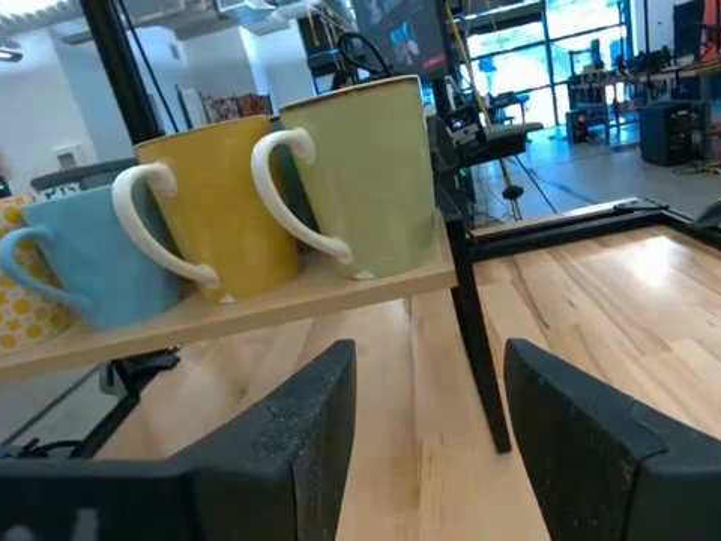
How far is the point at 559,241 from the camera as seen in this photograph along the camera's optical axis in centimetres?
73.7

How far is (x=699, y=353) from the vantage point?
396 millimetres

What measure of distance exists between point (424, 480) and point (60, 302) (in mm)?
295

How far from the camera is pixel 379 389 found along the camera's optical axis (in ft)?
1.543

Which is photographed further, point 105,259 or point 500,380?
point 500,380

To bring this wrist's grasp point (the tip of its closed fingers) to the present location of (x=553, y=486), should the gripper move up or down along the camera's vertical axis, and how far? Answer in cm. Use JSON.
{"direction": "down", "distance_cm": 1.8}

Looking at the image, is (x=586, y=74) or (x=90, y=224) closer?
(x=90, y=224)

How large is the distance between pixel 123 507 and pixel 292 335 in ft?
2.025

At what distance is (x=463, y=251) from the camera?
1.009 feet

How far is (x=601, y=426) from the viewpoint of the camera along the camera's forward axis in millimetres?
65

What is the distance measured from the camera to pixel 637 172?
11.730ft

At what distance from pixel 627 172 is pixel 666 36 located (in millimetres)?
1384

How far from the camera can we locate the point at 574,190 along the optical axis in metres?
3.464

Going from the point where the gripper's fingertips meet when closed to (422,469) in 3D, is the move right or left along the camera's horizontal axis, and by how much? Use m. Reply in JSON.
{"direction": "right", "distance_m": 0.029}

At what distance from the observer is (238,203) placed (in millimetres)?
326

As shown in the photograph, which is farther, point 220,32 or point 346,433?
point 220,32

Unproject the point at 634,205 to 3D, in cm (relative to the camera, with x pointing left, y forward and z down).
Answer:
(-45.3, 76.8, -10.8)

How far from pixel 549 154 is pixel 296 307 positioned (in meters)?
5.133

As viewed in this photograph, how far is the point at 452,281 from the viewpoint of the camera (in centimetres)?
31.3

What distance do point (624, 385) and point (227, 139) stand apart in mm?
357

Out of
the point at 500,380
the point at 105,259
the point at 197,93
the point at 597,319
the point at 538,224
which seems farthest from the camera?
the point at 197,93

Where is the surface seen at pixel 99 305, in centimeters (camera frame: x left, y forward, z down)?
(18.5, 35.6, 2.5)

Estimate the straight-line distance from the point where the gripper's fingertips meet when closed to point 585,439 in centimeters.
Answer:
4.3

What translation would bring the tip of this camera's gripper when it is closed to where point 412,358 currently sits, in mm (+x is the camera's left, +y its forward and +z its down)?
(-38, 403, 74)

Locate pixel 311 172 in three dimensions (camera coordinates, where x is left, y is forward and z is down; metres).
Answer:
(0.030, 0.308, -0.062)

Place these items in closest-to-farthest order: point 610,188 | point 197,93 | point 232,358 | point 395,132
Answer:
point 395,132 → point 232,358 → point 610,188 → point 197,93

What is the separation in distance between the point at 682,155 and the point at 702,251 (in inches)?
141.75
